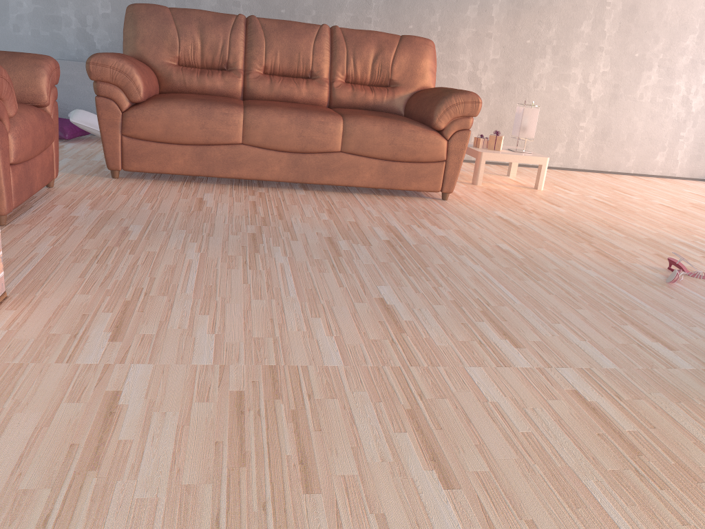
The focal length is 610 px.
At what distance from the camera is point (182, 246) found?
2.36 m

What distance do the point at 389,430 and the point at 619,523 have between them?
18.6 inches

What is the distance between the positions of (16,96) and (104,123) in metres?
0.54

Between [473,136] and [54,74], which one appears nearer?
[54,74]

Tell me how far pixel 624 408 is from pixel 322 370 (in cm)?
76

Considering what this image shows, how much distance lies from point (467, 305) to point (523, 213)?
5.69 feet

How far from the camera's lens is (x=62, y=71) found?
179 inches

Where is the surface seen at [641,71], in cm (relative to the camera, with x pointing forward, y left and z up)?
(551, -261, 174)

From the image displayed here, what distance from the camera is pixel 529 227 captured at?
329 centimetres

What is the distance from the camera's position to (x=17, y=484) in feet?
3.43

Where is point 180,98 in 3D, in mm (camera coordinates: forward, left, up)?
(3403, 961, 927)

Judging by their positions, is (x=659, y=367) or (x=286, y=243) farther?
(x=286, y=243)

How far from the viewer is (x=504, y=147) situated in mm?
4789

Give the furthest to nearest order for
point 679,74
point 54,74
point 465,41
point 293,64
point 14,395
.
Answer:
point 679,74, point 465,41, point 293,64, point 54,74, point 14,395

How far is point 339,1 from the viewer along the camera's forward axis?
16.0ft

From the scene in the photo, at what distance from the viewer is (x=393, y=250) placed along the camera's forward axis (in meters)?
2.61

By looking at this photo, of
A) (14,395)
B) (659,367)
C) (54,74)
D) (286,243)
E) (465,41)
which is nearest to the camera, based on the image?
(14,395)

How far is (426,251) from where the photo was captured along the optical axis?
2.66 metres

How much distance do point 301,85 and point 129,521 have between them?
131 inches

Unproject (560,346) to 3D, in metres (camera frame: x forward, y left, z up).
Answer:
(1.83, -0.62, -0.25)

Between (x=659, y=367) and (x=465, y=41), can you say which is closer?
(x=659, y=367)

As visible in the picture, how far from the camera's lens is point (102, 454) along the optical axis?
114cm

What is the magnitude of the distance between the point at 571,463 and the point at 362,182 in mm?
2525
